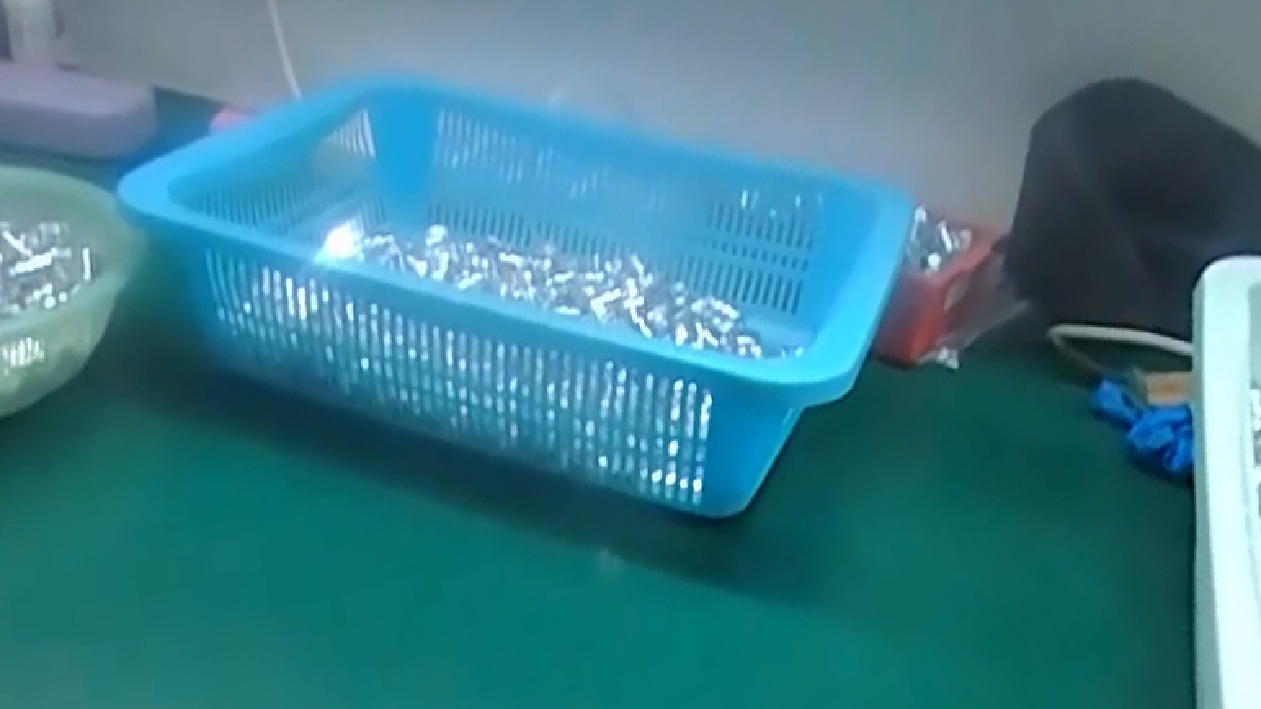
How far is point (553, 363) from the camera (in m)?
0.516
